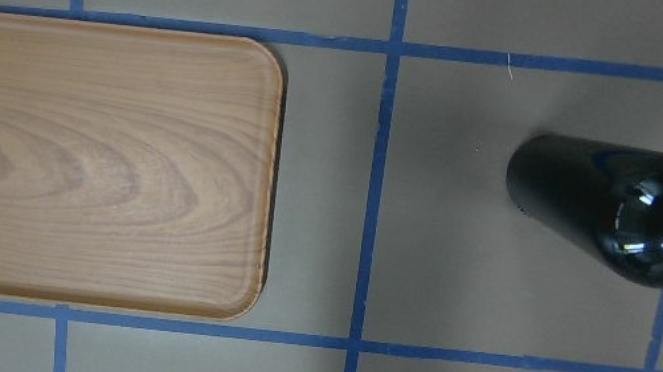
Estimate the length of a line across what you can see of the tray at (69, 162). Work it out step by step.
Real span ≈ 22.5 cm
Opposite edges: (57, 300), (86, 22)
Apparent span = √((86 − 57)² + (300 − 22)²) = 280 px
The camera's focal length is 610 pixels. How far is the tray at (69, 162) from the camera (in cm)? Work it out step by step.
Distance from the camera = focal length × real span / apparent span = 610 × 22.5 / 280 = 49.0 cm
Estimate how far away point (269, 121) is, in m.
0.473
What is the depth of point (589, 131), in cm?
47.1
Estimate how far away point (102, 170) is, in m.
0.485
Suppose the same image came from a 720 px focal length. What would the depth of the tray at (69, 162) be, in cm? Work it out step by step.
Distance from the camera = focal length × real span / apparent span = 720 × 22.5 / 280 = 57.9 cm
